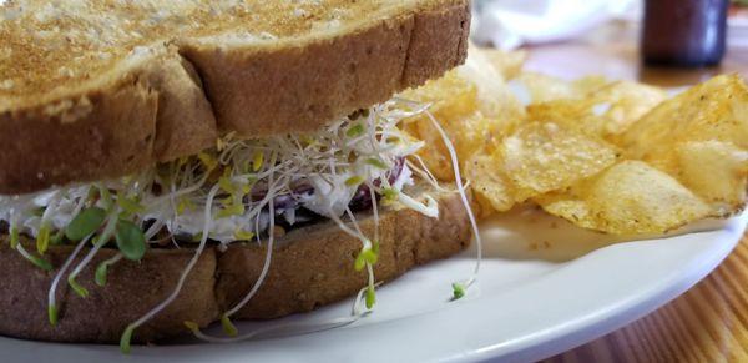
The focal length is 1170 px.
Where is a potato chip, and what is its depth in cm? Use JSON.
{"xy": [627, 201], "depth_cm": 33.9}
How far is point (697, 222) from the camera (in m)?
0.327
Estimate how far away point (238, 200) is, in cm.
30.3
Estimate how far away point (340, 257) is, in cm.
32.6
